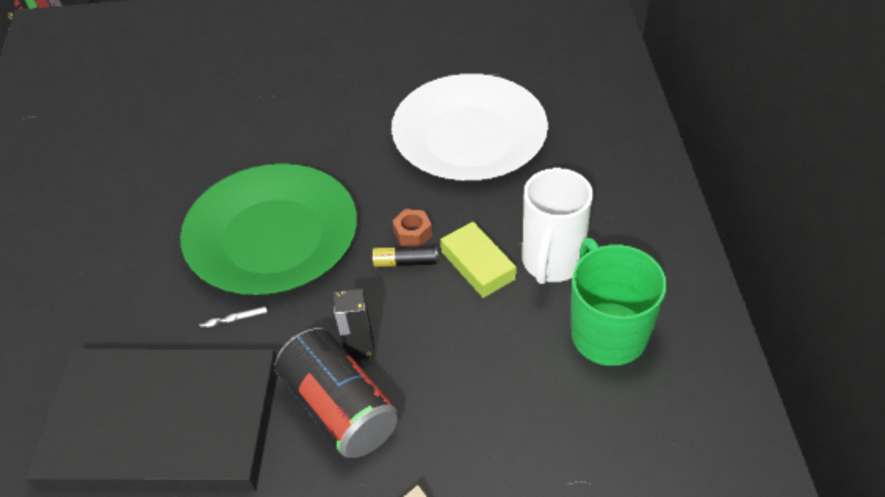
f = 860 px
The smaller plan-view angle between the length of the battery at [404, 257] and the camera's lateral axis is 1 deg.
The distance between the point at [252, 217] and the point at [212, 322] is 15.3cm.
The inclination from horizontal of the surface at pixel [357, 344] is 90 deg.
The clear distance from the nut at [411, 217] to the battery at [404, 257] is 1.0cm.
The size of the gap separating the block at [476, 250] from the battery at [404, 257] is 0.6cm.
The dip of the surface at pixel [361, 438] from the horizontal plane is 89 deg.
